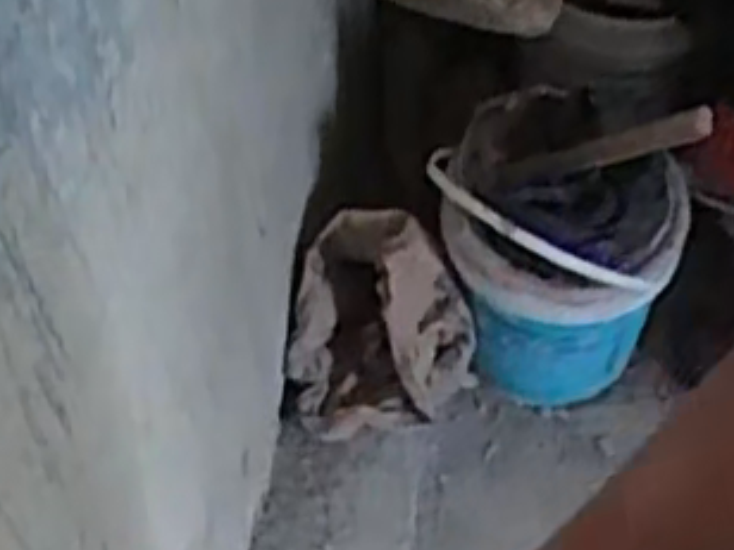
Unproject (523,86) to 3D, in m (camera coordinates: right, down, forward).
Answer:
(0.180, -0.218, 1.610)

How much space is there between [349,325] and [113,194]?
0.698 m

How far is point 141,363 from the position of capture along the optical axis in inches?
46.80

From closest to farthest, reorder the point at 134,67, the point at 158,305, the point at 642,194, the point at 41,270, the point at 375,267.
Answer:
the point at 41,270
the point at 134,67
the point at 158,305
the point at 642,194
the point at 375,267

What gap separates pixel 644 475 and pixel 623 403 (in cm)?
138.6

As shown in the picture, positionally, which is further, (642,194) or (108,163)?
(642,194)

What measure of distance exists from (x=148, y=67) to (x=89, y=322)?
0.667 ft

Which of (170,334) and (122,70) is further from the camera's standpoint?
(170,334)

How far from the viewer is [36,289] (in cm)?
93.9

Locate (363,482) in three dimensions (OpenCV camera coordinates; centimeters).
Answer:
(-0.4, 25.6, 170.8)

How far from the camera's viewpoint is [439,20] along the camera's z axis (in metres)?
1.463

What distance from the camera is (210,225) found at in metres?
1.352

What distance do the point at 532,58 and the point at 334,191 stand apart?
0.276 m

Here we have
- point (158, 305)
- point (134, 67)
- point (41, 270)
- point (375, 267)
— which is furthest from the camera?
point (375, 267)

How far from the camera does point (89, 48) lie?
0.967m

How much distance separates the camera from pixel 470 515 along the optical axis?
5.670 feet

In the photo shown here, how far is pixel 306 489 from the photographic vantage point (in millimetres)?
1695

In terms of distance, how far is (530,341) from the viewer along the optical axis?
1801 mm

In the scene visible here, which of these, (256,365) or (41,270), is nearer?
(41,270)

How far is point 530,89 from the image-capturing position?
1613mm

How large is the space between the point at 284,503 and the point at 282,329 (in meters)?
0.214

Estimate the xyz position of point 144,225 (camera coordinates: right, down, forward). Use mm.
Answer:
(-187, -42, 1159)

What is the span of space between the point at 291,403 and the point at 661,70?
23.73 inches
